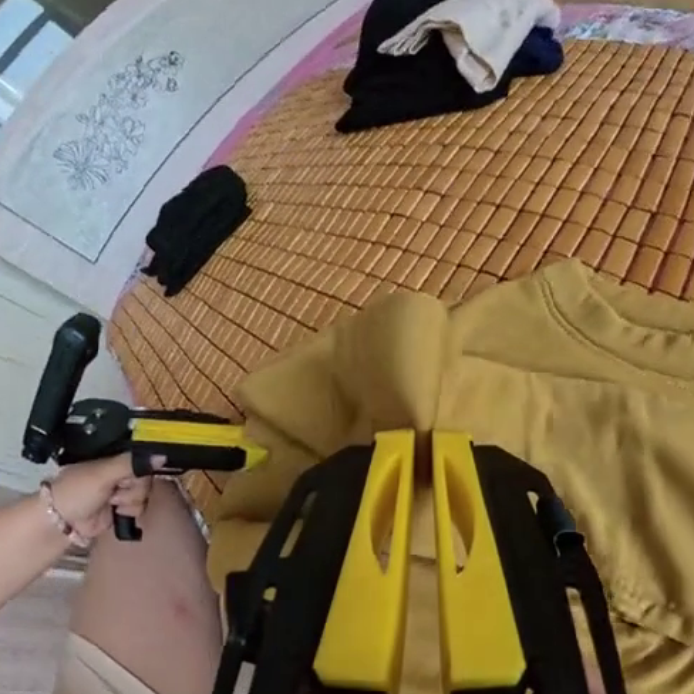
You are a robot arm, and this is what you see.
Q1. How far does the camera sit from the spot at pixel (565,305)? I need it in m.
A1. about 0.272 m

Q2. How far from the spot at pixel (317,248) is the spot at pixel (334,252)? I need it in m.
A2. about 0.036 m

Q3. Work out how far the spot at pixel (679,137) is from the camera's viewpoint. I need it in m.
A3. about 0.282 m

Q4. Depth of the spot at pixel (317,248) from the viewer? I need it in m.
A4. about 0.504 m

Q5. Is the spot at pixel (241,208) further away from the camera than the spot at pixel (334,252)?
A5. yes

Q6. What is the direct line distance between the spot at pixel (679,137) and the spot at pixel (241,208)? I need it in m.
A6. about 0.657 m

Q7. what's the real distance the spot at pixel (565,305) to the spot at pixel (174,127)
I need it in m.
A7. about 1.076 m

